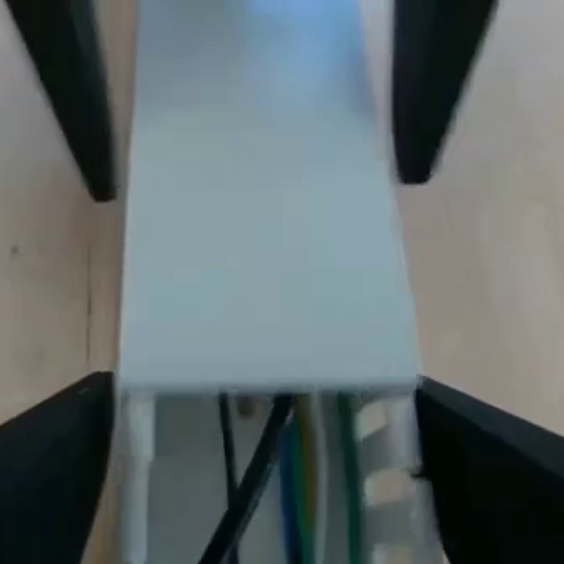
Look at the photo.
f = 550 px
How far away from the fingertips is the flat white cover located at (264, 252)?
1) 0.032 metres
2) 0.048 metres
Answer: 1
